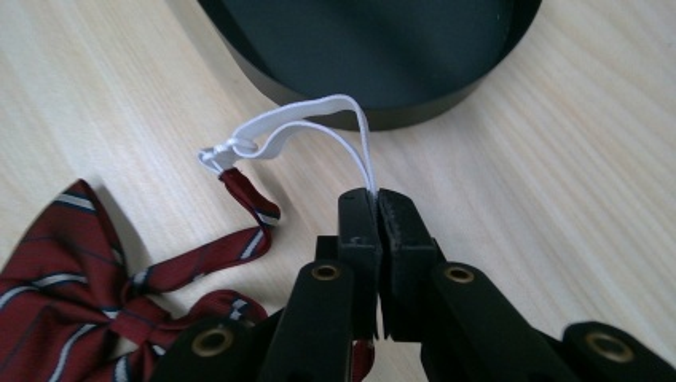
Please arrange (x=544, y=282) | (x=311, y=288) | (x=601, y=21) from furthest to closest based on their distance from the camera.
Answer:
(x=601, y=21) > (x=544, y=282) > (x=311, y=288)

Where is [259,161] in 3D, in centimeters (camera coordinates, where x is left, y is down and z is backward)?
(3.7, -1.4, -16.4)

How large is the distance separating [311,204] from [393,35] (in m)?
0.094

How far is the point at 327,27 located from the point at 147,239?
0.436 ft

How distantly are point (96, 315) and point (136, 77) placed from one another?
111mm

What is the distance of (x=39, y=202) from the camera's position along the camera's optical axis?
0.157m

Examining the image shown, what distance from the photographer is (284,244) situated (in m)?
0.158

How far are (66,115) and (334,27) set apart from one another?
0.136m

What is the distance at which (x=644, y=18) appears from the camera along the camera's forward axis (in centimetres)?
18.1

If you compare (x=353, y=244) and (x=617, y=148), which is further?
(x=617, y=148)

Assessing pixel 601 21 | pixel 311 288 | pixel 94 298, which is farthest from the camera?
pixel 601 21

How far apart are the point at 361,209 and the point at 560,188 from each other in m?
0.126

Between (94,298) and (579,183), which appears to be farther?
(579,183)

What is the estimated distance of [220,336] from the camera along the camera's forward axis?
0.056m

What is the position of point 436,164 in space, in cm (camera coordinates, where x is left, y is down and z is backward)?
(-4.7, -1.3, -16.7)

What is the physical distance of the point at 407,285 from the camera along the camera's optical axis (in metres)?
0.075

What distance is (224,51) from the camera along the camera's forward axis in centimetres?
17.2

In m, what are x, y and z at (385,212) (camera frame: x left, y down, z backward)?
(-0.013, 0.006, -0.092)

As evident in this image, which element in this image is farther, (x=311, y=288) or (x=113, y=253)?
(x=113, y=253)

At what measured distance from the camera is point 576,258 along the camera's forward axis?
6.35 inches

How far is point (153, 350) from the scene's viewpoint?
137 mm

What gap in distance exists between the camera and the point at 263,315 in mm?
150
